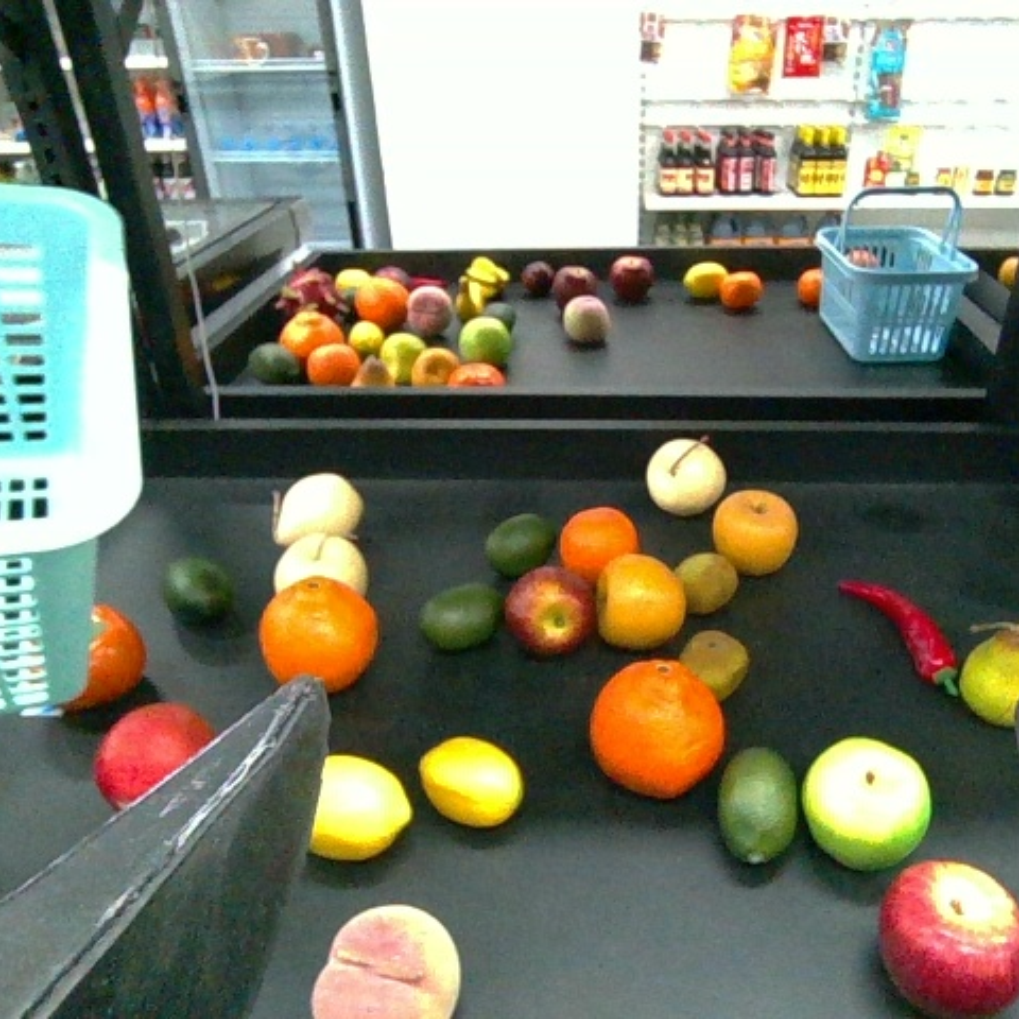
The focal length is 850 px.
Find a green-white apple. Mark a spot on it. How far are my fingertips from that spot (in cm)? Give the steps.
Where the fingertips would meet: pixel (663, 710), depth ≈ 10.0 cm
Green-white apple: pixel (867, 803), depth ≈ 53.9 cm
Ahead = object depth - fingertip depth = 53.9 - 10.0 = 43.9 cm
Right of the fingertips ≈ 16.5 cm
Down from the fingertips ≈ 15.9 cm
Straight-line distance = √(ahead² + right² + down²) = √(43.9² + 16.5² + 15.9²) = 49.5 cm
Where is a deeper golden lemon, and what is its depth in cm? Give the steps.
Position in the image: (472, 780)
Opposite edges: (421, 783), (523, 783)
Size in the image = 523 - 421 = 102 px
True size ≈ 7.3 cm
Distance = focal length × true size / size in the image = 850 × 7.3 / 102 = 60.8 cm
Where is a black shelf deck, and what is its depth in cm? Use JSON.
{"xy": [557, 916], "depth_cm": 54.1}
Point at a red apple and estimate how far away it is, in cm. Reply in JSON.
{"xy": [956, 935], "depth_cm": 45.1}
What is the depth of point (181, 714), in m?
0.603
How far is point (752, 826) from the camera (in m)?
0.553
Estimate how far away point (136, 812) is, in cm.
7.3
